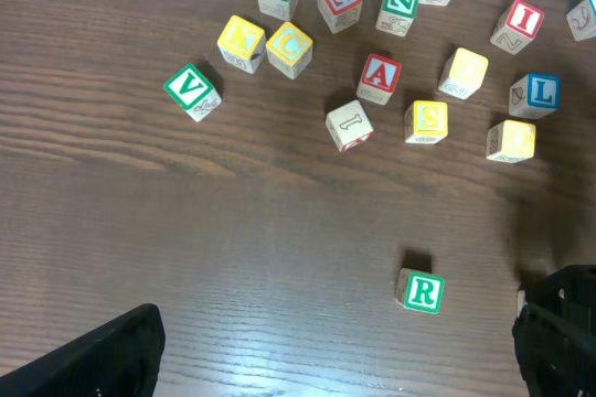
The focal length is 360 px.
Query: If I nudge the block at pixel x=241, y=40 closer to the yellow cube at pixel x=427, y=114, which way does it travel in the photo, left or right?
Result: Right
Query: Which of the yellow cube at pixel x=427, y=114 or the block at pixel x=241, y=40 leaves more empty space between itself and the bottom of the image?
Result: The block
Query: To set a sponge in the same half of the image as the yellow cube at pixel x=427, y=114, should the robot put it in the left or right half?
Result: Right
